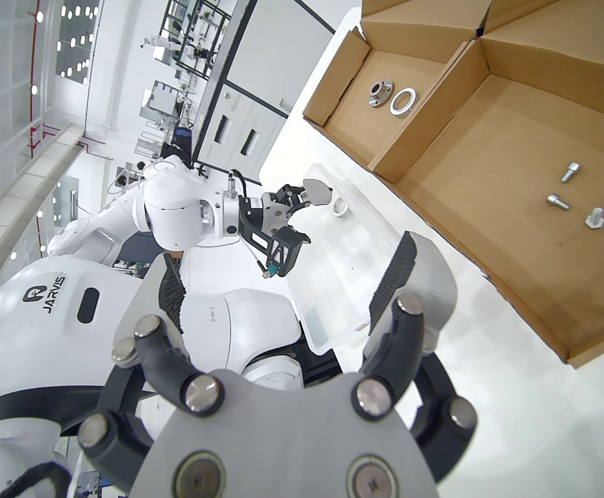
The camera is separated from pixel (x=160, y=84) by 4.437 m.
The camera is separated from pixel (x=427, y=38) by 0.341 m.
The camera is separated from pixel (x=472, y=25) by 0.264 m.
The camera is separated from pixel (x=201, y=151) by 0.970 m.
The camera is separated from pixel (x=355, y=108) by 0.514 m.
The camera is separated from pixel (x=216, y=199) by 0.333 m.
